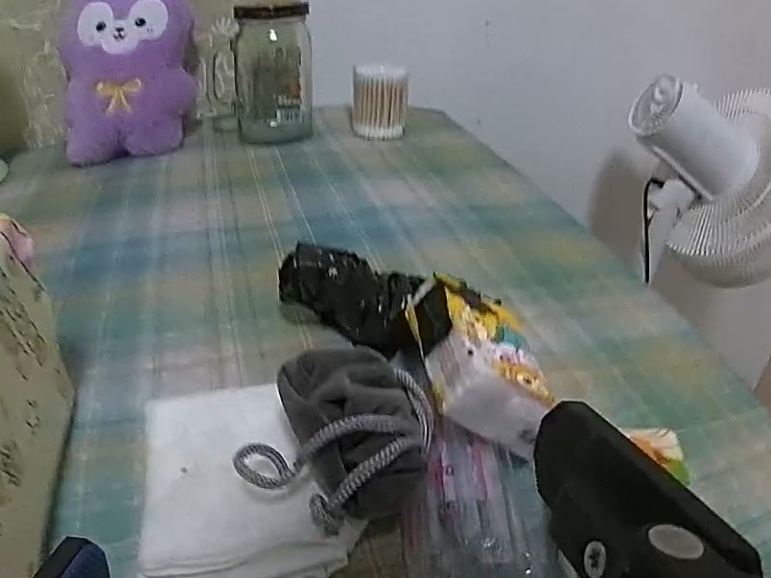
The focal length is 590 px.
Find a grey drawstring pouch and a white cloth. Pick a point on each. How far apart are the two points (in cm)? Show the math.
Grey drawstring pouch: at (360, 416), depth ≈ 17.1 cm
White cloth: at (210, 533), depth ≈ 17.9 cm
Difference in the image plane ≈ 6.1 cm
Depth difference = 17.9 − 17.1 = 0.8 cm
Total distance = √(difference in the image plane² + depth difference²) = √(6.1² + 0.8²) = 6.2 cm
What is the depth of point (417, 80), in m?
0.645
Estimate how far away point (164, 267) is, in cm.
35.5
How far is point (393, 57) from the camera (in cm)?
62.1
